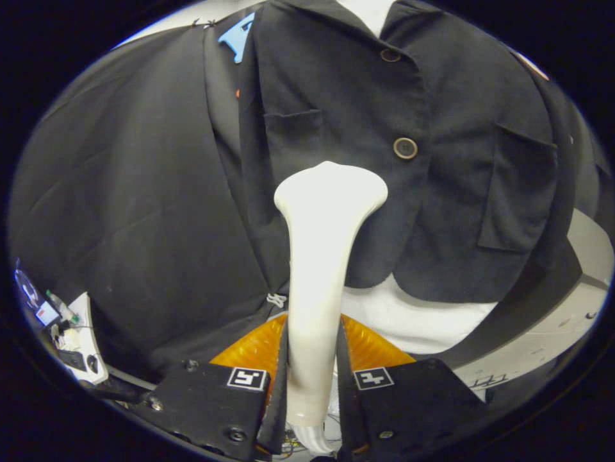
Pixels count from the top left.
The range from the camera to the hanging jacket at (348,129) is 18.2 centimetres.
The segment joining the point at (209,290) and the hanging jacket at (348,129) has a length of 101.7 centimetres.
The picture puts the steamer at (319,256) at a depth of 12.8 centimetres.
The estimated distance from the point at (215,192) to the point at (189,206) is 13.9 centimetres.
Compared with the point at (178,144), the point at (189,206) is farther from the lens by 12.4 centimetres.
